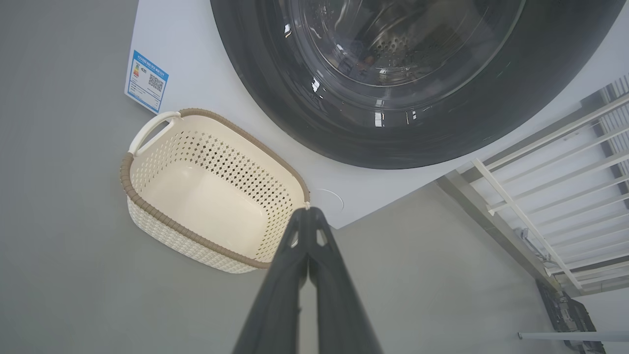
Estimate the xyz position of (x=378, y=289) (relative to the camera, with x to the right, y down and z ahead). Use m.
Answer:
(0.182, 0.329, 0.673)

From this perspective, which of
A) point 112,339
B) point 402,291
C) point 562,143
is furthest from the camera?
point 562,143

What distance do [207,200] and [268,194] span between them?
12.6 centimetres

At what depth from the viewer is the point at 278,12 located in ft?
1.10

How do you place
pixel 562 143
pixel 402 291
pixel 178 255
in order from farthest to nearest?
pixel 562 143
pixel 402 291
pixel 178 255

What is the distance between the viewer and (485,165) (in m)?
1.45

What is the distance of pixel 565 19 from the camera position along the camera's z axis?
25.2 cm

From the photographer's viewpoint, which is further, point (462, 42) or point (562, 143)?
point (562, 143)

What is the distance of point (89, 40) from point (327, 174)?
1.990ft

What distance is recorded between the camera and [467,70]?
13.63 inches

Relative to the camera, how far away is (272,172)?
1.659ft

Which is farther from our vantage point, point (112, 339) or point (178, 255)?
point (178, 255)

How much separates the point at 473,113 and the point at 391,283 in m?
0.57

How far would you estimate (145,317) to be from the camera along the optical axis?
0.34 metres

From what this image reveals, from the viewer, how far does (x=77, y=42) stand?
481mm

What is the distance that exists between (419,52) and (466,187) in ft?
4.83

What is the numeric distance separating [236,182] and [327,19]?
0.36 meters

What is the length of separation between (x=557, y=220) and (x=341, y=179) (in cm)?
192.2

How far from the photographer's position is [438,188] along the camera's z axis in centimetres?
141.2

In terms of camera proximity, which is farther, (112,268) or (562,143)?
(562,143)

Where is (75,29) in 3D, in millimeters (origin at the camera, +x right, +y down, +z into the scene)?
(-525, -318, 492)

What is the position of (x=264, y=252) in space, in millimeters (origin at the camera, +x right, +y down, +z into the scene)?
(-92, 150, 450)

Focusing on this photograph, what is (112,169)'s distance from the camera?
418 mm
